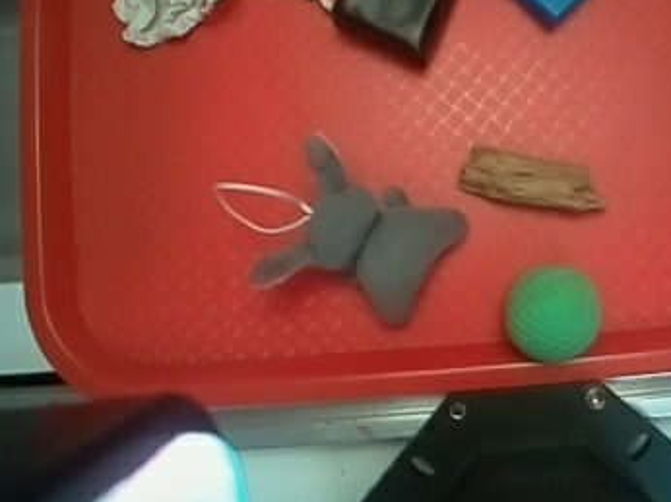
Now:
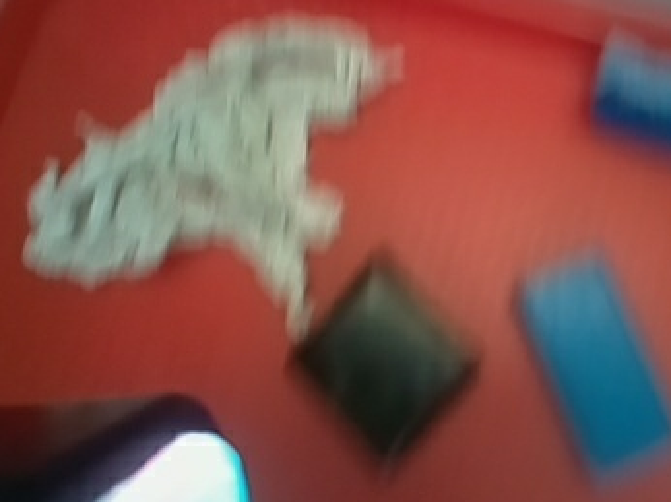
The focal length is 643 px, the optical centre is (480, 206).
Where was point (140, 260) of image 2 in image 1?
[210, 6]
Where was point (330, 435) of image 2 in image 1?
[378, 76]
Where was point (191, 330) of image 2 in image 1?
[260, 48]
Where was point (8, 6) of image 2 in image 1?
out of view
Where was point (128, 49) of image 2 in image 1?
out of view
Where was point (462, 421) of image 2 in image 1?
[459, 36]
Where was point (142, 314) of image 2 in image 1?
[224, 51]
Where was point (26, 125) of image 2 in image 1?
out of view
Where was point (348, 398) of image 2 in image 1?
[380, 20]
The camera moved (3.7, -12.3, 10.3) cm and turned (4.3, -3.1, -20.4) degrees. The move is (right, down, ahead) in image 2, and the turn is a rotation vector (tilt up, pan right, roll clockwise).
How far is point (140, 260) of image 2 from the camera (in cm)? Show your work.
In image 1: (210, 6)
Lens distortion: too large to triangulate
Depth by eye ≈ 20.0 cm
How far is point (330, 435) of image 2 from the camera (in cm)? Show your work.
In image 1: (378, 76)
Lens distortion: small
Without the rotation = (378, 76) rotated by (-4.3, 3.1, 20.4) degrees = (456, 104)
Parallax in y = 104 - 435 = -331 px
Pixels from centre = 104 - 206 = -102 px
Depth = (focal length · move down - pixels from centre · move ahead) / parallax = (643 · (-12.3) - (-102) · 10.3) / (-331) = (-7908.9 - (-1050.6)) / (-331) = -6858.3 / (-331) = 20.7 cm
